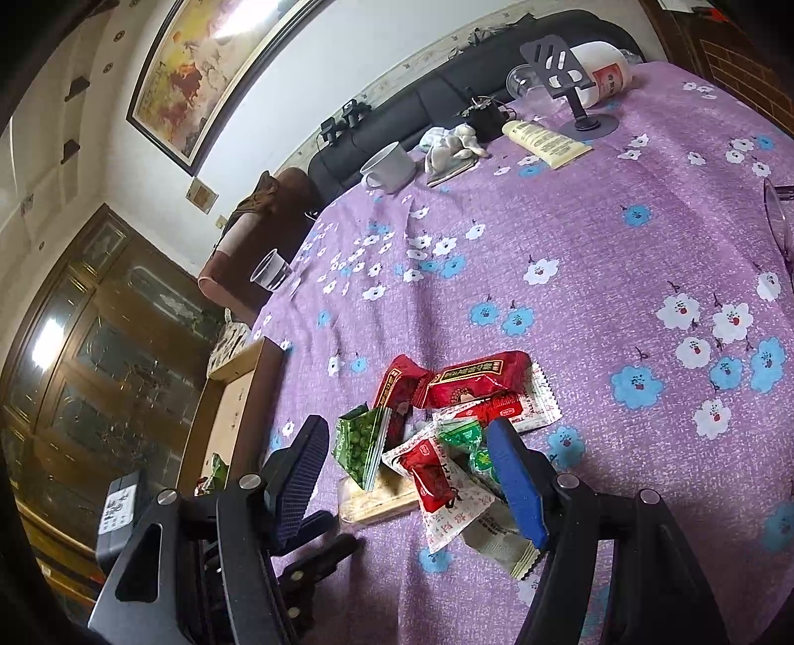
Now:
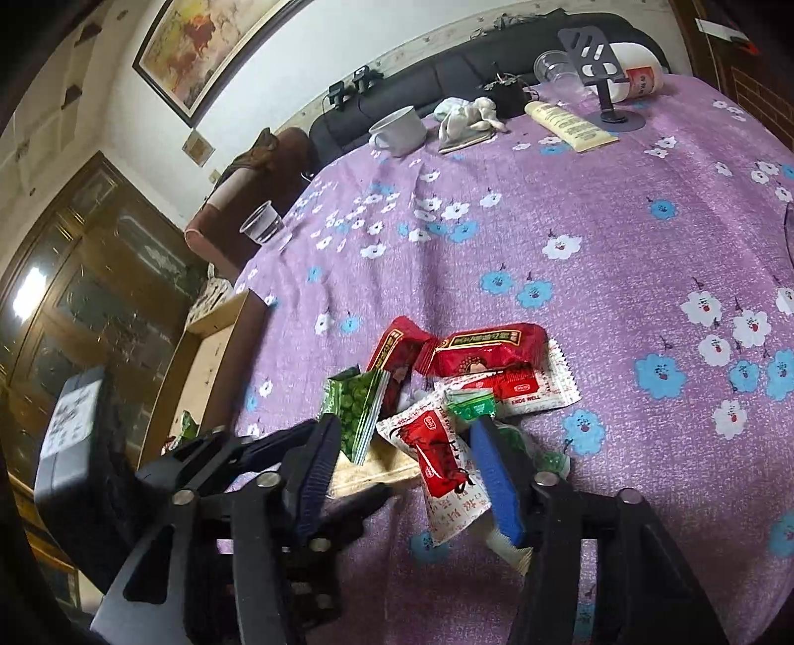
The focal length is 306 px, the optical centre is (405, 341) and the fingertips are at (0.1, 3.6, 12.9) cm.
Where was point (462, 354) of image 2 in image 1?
[452, 387]
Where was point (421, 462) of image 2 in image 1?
[417, 483]
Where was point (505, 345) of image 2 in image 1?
[488, 375]
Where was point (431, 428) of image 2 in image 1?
[425, 455]
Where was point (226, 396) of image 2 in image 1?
[252, 438]
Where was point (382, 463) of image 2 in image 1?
[391, 489]
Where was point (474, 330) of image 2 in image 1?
[463, 363]
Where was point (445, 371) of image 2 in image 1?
[440, 403]
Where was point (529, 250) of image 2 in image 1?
[511, 279]
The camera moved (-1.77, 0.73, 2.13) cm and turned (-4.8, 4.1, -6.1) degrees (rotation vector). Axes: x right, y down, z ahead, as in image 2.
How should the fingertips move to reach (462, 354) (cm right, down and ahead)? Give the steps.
Match in image 1: (452, 387)
Lens distortion: small
Without the rotation = (452, 387) rotated by (4.8, -4.1, 6.1) degrees = (426, 364)
Shift in x = 426 − 462 = -36 px
Pixels from centre = 426 − 405 = 21 px
Depth = (focal length × move right − pixels from centre × move ahead) ÷ shift = (306 × (-1.77) − 21 × 2.13) ÷ (-36) = (-541.62 − 44.73) ÷ (-36) = -586.35 ÷ (-36) = 16.3 cm
Right of the camera = (x − centre x) × depth ÷ focal length = (462 − 405) × 16.3 ÷ 306 = 3.0 cm
Down from the camera = (y − centre y) × depth ÷ focal length = (354 − 341) × 16.3 ÷ 306 = 0.7 cm
Offset = (right, down, depth) − fingertips = (3.0, 0.7, 16.3) − (0.1, 3.6, 12.9) = (2.9, -2.9, 3.4) cm
Between the fingers? no
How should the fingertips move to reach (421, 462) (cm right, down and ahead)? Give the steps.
Match in image 1: (417, 483)
Lens distortion: small
Without the rotation = (417, 483) rotated by (4.8, -4.1, 6.1) degrees = (382, 452)
Shift in x = 382 − 421 = -39 px
Pixels from centre = 382 − 405 = -23 px
Depth = (focal length × move right − pixels from centre × move ahead) ÷ shift = (306 × (-1.77) − (-23) × 2.13) ÷ (-39) = (-541.62 − (-48.99)) ÷ (-39) = -492.63 ÷ (-39) = 12.6 cm
Right of the camera ≈ 0.7 cm
Down from the camera ≈ 5.3 cm
Offset = (right, down, depth) − fingertips = (0.7, 5.3, 12.6) − (0.1, 3.6, 12.9) = (0.6, 1.7, -0.3) cm
Between the fingers? maybe
